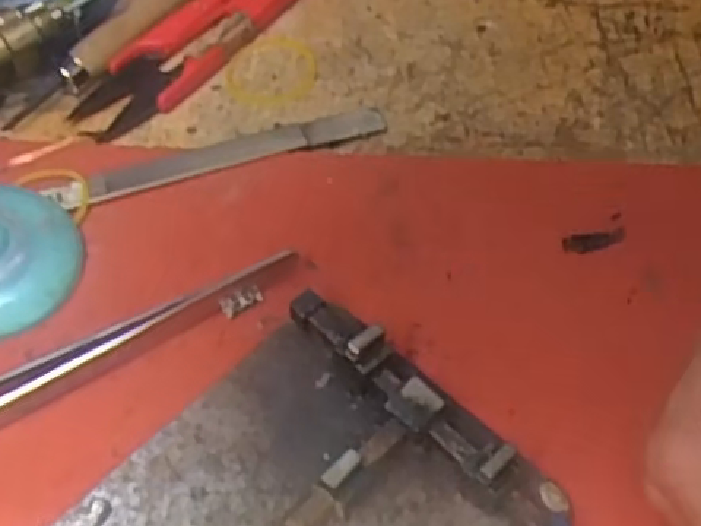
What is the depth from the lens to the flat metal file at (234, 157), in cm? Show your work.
Edges: (86, 189), (382, 117)
Real size across the line of sight ≈ 8.6 cm
Apparent size = √((382 − 86)² + (189 − 117)²) = 305 px
Focal length ≈ 900 px
Depth = focal length × real size / apparent size = 900 × 8.6 / 305 = 25.4 cm
